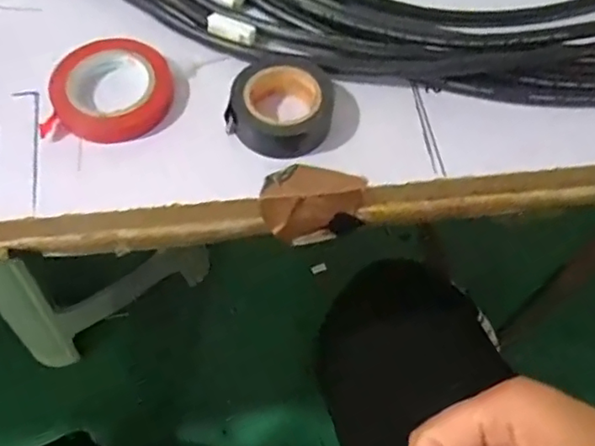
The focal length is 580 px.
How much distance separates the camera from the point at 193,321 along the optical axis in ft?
3.519

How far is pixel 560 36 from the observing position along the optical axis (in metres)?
0.299

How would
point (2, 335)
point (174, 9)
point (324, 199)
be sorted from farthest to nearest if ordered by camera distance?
point (2, 335) > point (174, 9) > point (324, 199)

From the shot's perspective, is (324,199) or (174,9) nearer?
(324,199)

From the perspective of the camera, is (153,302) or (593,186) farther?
(153,302)

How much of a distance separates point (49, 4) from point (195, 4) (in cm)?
9.4

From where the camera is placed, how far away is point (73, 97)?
284mm

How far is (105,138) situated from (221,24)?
0.090 m

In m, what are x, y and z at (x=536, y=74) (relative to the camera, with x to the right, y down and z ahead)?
(0.122, -0.076, 0.301)

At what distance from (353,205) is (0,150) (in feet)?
0.572

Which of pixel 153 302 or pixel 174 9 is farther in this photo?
pixel 153 302

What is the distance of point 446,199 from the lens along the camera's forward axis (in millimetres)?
295

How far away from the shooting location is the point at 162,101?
0.296m

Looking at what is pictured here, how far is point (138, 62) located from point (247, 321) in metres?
0.836

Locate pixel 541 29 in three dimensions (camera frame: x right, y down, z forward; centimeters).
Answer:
(12.4, -9.9, 30.2)

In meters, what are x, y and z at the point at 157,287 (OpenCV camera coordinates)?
(-0.257, 0.118, 1.065)

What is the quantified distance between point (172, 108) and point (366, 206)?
0.111 metres

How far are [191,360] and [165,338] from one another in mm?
63

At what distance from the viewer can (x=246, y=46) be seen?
31.1 centimetres

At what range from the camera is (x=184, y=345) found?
3.502 ft

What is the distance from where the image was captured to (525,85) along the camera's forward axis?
0.990 ft

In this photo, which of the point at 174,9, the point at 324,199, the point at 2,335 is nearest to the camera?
the point at 324,199

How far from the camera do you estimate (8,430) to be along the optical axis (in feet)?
3.372
